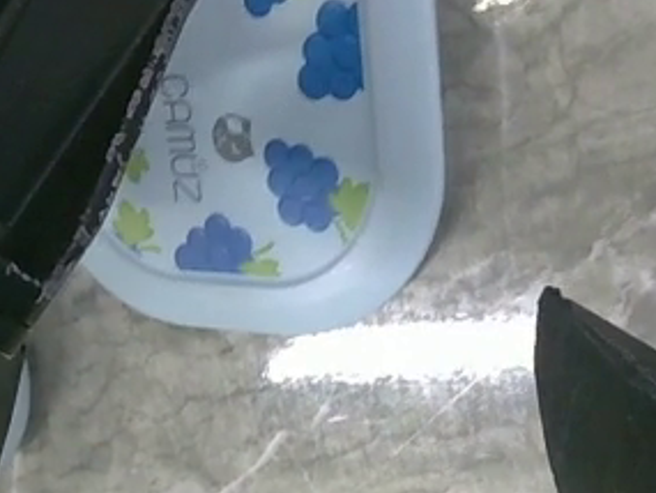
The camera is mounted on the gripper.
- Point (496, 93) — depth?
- About 174 millimetres from the camera.
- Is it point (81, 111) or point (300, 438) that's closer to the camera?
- The closer one is point (81, 111).
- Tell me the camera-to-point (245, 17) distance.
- It's about 182 millimetres away.
